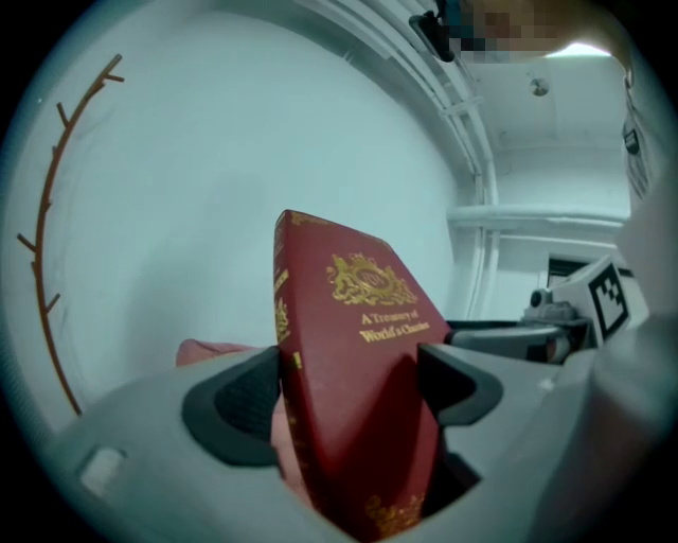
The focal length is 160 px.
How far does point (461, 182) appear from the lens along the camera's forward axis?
1854mm

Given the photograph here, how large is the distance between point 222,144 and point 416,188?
1389 millimetres

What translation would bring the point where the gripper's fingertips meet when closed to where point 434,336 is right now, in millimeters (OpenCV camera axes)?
(66, -1, 5)

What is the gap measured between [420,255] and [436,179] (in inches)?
35.86

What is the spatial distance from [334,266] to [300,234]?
0.04 meters

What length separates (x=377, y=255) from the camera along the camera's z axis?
0.15 m

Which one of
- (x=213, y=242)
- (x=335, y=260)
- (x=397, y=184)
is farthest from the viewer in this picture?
(x=397, y=184)

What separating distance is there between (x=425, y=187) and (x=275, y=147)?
1.32 m

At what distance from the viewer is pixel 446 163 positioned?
62.42 inches

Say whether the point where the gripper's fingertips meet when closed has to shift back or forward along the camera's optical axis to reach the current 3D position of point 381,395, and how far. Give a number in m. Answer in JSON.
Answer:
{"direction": "back", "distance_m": 0.038}

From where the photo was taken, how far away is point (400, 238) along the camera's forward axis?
3.817 ft

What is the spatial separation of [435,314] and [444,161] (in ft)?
7.57

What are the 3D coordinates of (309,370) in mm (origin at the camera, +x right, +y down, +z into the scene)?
(-16, 45, 66)

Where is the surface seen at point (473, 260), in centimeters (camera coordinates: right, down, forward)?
(158.7, -14.9, 165.1)

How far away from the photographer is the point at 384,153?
3.170 feet

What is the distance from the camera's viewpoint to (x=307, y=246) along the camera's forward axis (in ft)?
0.39

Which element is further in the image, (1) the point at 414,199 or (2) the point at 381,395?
(1) the point at 414,199

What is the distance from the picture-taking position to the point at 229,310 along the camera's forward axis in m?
0.58

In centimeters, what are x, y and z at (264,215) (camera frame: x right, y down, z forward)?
(-34.1, -24.3, 62.3)

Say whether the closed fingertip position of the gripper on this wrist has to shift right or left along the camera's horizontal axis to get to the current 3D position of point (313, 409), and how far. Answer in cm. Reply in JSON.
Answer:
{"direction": "left", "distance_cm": 2.1}

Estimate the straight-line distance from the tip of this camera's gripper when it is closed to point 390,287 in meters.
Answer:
0.05

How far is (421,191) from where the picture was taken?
127.3cm

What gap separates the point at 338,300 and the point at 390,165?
1.26 m

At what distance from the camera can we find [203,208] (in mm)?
478

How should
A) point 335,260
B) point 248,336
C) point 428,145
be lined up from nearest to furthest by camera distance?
point 335,260
point 248,336
point 428,145

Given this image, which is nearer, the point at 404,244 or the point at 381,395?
the point at 381,395
